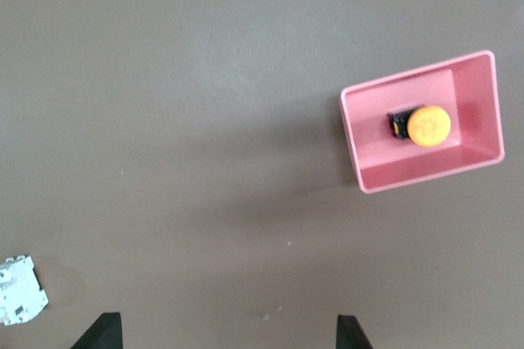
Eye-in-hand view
I'm aiming for the yellow button: left or right from here? Return JSON.

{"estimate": "right"}

What lateral and vertical jog brings the TCP onto the line toward the pink box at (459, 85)? (in inches) Return JSON. Use signs: + is right and up.

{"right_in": 9.3, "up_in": 5.8}

Question for the scene: gripper goes 20 inches ahead in its facing direction — is the yellow button still beyond it? Return JSON.

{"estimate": false}

